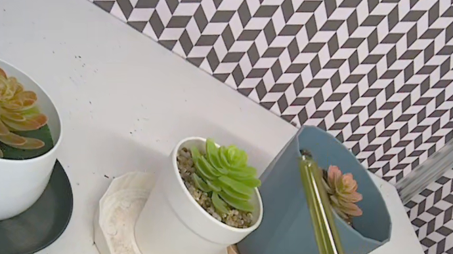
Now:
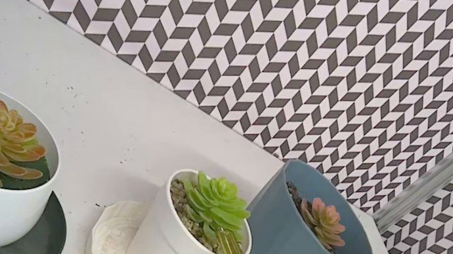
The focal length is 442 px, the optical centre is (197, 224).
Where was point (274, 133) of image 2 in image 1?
[292, 101]
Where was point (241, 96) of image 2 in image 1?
[256, 62]
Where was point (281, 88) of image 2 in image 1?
[298, 52]
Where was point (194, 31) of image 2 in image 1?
out of view
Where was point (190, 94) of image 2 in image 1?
[203, 61]
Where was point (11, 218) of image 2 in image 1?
[15, 189]
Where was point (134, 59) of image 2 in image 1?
[145, 25]
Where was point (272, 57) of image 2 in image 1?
[289, 20]
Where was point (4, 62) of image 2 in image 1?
[10, 32]
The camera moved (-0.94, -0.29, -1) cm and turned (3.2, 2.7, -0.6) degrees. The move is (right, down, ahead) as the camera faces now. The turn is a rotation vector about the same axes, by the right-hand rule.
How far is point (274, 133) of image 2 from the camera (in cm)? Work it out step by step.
In image 1: (292, 101)
Lens distortion: small, but non-square pixels can throw off triangulation
Depth by eye: about 82.4 cm
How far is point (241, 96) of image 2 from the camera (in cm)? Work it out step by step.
In image 1: (256, 62)
Lens distortion: small, but non-square pixels can throw off triangulation
Depth by eye: about 75.2 cm
